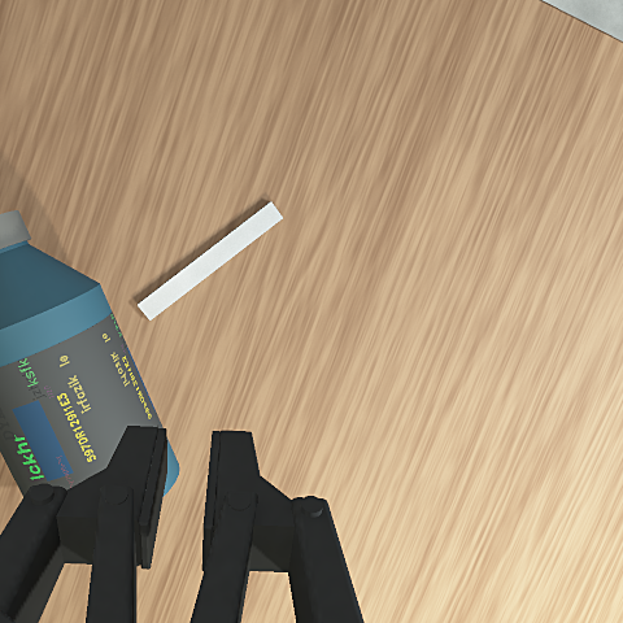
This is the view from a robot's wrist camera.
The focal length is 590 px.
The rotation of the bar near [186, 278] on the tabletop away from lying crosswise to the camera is 36°.
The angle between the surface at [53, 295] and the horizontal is 52°.
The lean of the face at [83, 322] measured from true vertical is 42°.
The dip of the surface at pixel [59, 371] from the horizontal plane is 18°.
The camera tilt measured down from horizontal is 73°.
